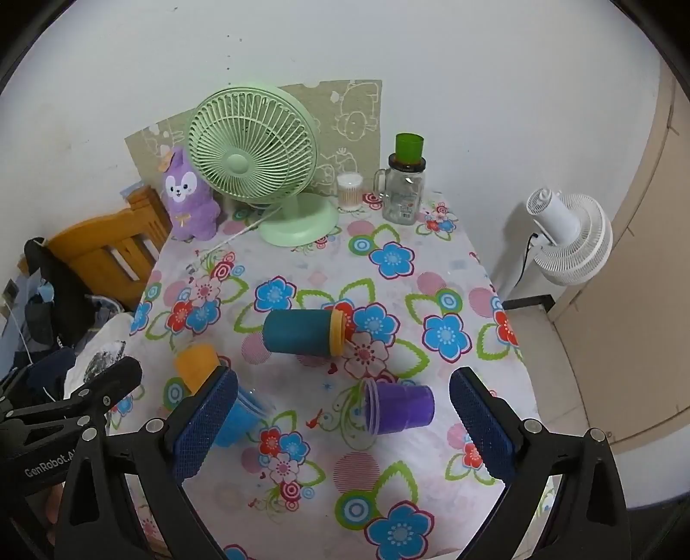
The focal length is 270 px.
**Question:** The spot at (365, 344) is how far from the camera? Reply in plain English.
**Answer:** Maybe 38.5 cm.

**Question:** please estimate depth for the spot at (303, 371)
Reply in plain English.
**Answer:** Somewhere near 36.4 cm.

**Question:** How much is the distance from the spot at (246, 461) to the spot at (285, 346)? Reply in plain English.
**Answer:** roughly 17.2 cm

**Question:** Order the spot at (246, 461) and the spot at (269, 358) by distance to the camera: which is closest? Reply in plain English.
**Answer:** The spot at (246, 461) is in front.

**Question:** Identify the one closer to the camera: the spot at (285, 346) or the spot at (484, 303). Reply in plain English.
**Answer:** The spot at (285, 346) is in front.

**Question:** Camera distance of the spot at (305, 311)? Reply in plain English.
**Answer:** I'd say 36.3 cm.

